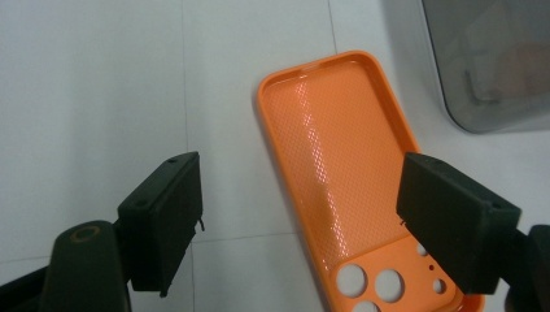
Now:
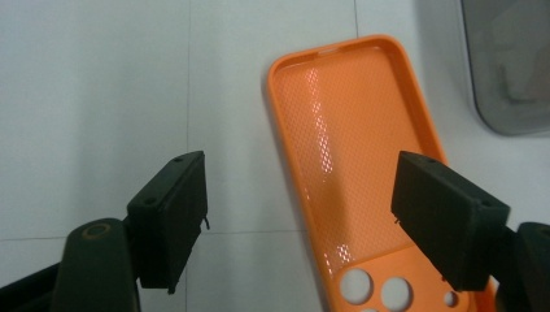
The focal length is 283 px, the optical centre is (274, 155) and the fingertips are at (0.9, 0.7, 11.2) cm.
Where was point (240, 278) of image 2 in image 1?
[239, 281]
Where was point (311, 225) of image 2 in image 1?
[306, 226]
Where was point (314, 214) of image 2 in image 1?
[308, 215]
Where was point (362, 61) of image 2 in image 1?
[342, 75]
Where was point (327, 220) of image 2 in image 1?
[320, 220]
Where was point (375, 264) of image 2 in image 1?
[367, 258]
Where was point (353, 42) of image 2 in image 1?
[332, 58]
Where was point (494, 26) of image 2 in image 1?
[470, 33]
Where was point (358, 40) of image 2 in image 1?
[337, 56]
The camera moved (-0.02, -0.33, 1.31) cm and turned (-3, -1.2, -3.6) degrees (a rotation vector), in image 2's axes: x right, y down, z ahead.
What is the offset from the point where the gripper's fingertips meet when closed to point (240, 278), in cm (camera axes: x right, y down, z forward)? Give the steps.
Match in image 1: (239, 281)
Lens distortion: small
Without the rotation = (239, 281) rotated by (3, 1.2, 3.6) degrees = (238, 261)
Disparity in y = 261 - 278 = -17 px
Pixels from centre = 261 - 155 = 106 px
Depth = (focal length · move down - pixels from centre · move ahead) / disparity = (283 · (-0.33) - 106 · 1.31) / (-17) = (-93.39 - 138.86) / (-17) = -232.25 / (-17) = 13.7 cm
Right of the camera = (x - centre x) · depth / focal length = (240 - 274) · 13.7 / 283 = -1.6 cm
Down from the camera = (y - centre y) · depth / focal length = (278 - 155) · 13.7 / 283 = 6.0 cm
Offset = (right, down, depth) - fingertips = (-1.6, 6.0, 13.7) - (0.9, 0.7, 11.2) = (-2.5, 5.3, 2.5) cm
Between the fingers? no
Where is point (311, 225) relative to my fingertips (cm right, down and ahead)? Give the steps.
Match in image 1: (306, 226)
Lens distortion: small
Without the rotation = (306, 226) rotated by (3, 1.2, 3.6) degrees = (308, 213)
Disparity in y = 213 - 225 = -12 px
Pixels from centre = 213 - 155 = 58 px
Depth = (focal length · move down - pixels from centre · move ahead) / disparity = (283 · (-0.33) - 58 · 1.31) / (-12) = (-93.39 - 75.98) / (-12) = -169.37 / (-12) = 14.1 cm
Right of the camera = (x - centre x) · depth / focal length = (311 - 274) · 14.1 / 283 = 1.8 cm
Down from the camera = (y - centre y) · depth / focal length = (225 - 155) · 14.1 / 283 = 3.5 cm
Offset = (right, down, depth) - fingertips = (1.8, 3.5, 14.1) - (0.9, 0.7, 11.2) = (0.9, 2.8, 2.9) cm
Between the fingers? no
